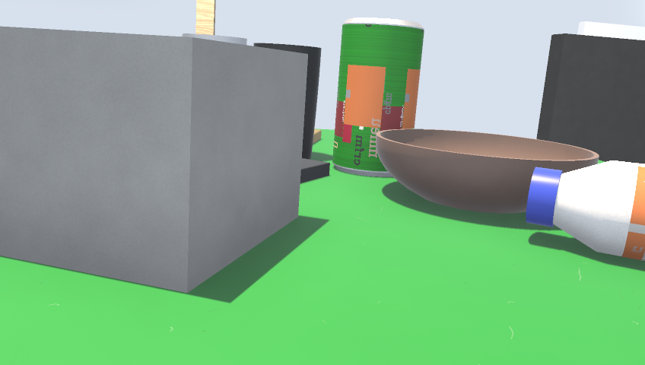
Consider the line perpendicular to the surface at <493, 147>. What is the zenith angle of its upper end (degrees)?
75
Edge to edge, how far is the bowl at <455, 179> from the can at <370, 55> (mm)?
5
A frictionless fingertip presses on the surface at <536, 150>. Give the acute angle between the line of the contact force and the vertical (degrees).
79
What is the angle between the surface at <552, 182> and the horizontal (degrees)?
48
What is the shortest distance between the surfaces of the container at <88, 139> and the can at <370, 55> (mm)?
143
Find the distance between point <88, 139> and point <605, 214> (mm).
226
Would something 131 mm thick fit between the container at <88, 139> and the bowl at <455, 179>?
no
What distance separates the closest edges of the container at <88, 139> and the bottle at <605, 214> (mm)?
119
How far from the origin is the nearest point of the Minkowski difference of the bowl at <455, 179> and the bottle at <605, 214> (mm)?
6
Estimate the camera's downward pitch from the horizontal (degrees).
12
